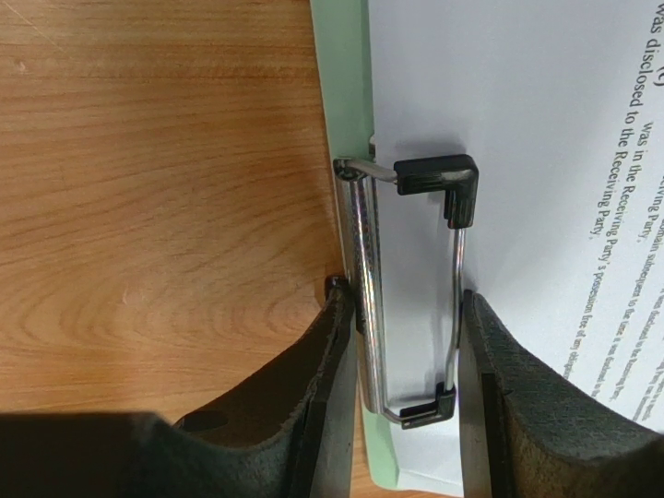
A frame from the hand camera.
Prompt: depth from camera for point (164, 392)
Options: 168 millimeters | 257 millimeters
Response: 168 millimeters

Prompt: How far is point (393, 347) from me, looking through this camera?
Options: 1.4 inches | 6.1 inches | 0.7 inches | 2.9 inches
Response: 6.1 inches

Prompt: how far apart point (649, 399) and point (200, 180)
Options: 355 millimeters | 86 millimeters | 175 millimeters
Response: 175 millimeters

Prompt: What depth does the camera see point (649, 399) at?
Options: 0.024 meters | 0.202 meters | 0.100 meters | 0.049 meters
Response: 0.202 meters

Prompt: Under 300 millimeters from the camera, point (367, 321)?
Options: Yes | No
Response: Yes

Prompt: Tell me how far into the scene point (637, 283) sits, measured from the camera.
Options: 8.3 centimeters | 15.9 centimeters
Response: 15.9 centimeters

